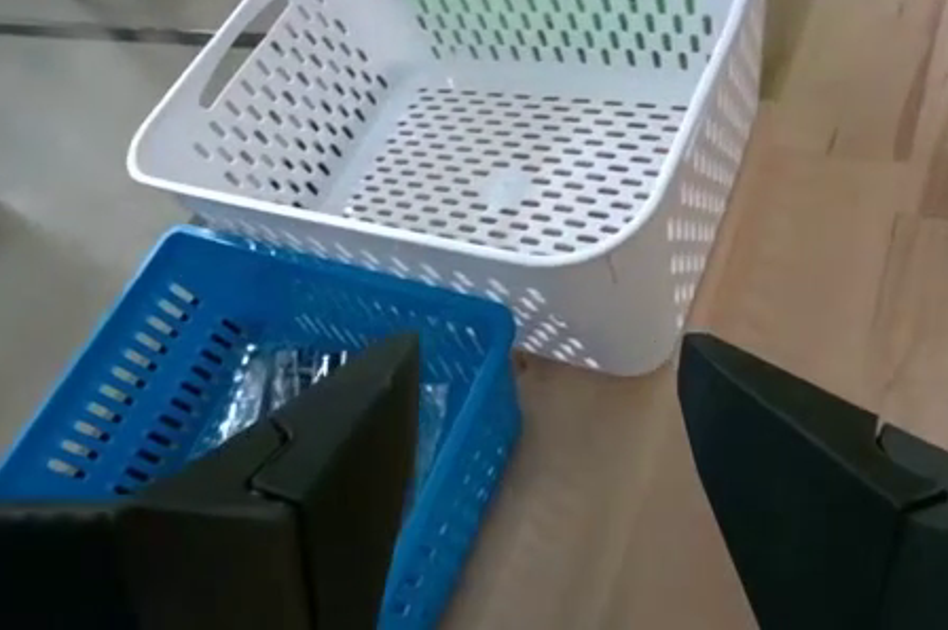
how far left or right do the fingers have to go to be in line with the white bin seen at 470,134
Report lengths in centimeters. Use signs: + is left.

2.0

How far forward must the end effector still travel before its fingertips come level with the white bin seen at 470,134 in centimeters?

20.8

